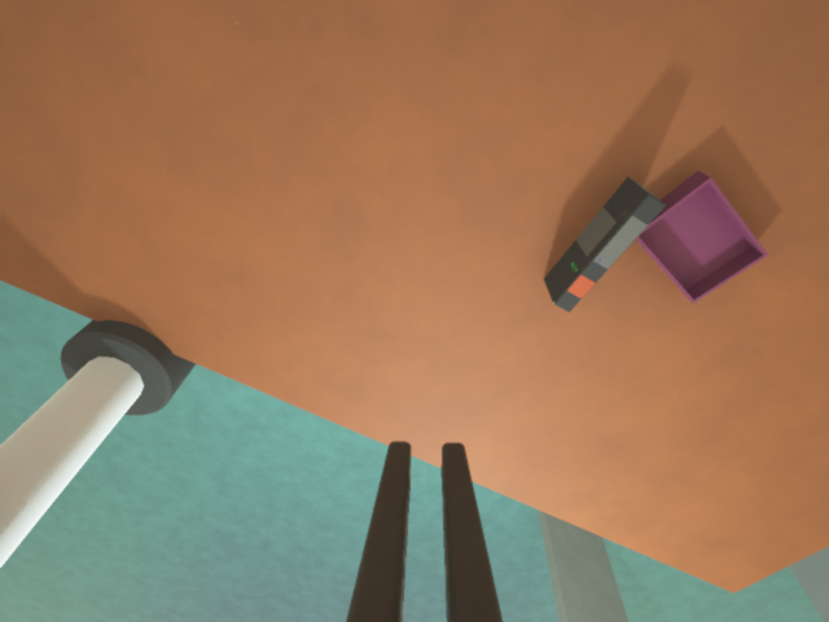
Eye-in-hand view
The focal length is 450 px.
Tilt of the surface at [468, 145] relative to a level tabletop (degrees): 0°
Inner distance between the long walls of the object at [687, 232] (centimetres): 4.7 cm
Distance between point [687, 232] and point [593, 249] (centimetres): 7.3 cm
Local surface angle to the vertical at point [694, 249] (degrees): 90°
